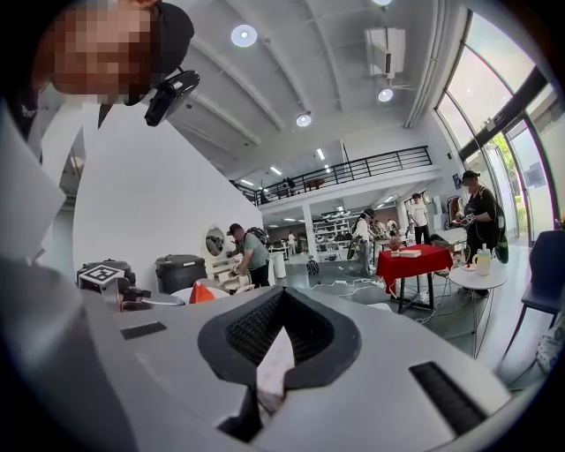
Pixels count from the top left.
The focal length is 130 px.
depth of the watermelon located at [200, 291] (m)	0.17
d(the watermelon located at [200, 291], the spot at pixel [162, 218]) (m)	2.20
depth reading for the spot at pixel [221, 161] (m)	6.84
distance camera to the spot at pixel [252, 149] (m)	6.48
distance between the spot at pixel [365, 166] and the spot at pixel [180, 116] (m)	7.48
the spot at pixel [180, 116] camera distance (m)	3.64
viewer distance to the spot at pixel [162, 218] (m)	1.57
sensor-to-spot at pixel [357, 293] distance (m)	1.93
